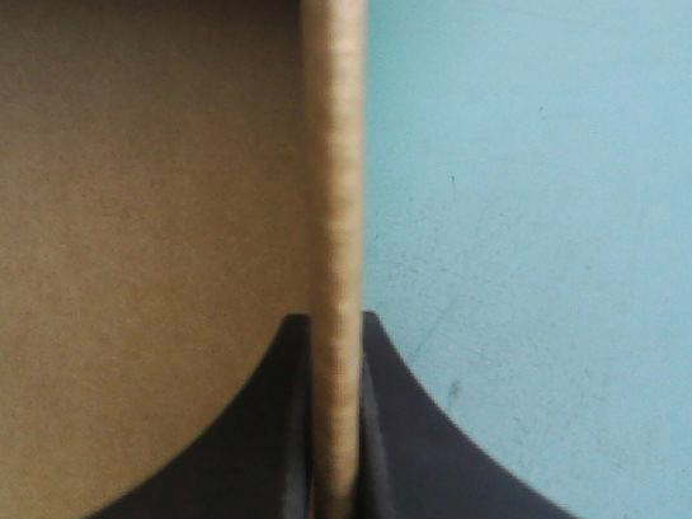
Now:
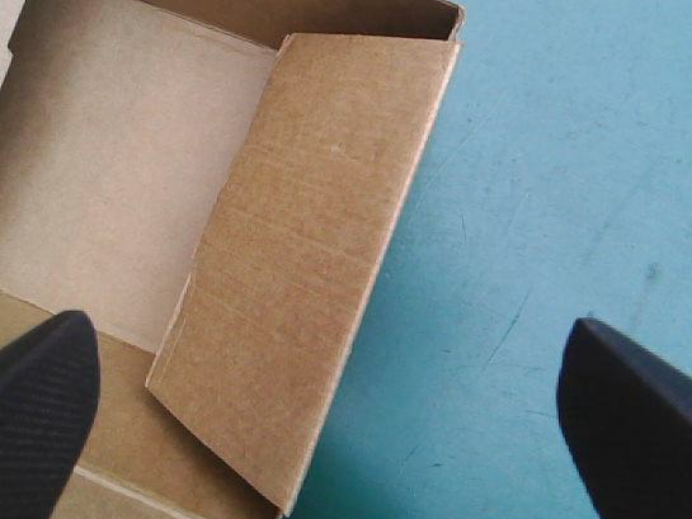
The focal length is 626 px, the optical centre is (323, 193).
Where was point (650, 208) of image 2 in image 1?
[451, 335]
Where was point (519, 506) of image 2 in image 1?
out of view
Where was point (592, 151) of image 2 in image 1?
[407, 291]
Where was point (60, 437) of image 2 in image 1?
on the gripper
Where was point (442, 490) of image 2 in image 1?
out of view
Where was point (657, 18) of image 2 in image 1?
[453, 195]
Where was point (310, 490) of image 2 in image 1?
out of view
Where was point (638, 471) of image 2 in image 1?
on the gripper
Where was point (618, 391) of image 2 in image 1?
on the gripper
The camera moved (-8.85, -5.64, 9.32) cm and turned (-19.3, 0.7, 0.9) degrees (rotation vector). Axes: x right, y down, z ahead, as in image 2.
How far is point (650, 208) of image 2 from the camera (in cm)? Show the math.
Same point in image 1: (451, 335)
Lens distortion: small
Without the rotation = (451, 335) rotated by (19.3, -0.7, -0.9) degrees = (441, 119)
Shift in x = 441 − 650 = -209 px
Pixels from centre = 441 − 323 = 118 px
Depth = (focal length × move right − pixels from centre × move ahead) / shift = (626 × (-8.85) − 118 × 9.32) / (-209) = (-5540.1 − 1099.76) / (-209) = -6639.86 / (-209) = 31.8 cm
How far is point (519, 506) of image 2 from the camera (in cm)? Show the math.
Same point in image 1: out of view, so can't triangulate
Depth ≈ 31.0 cm
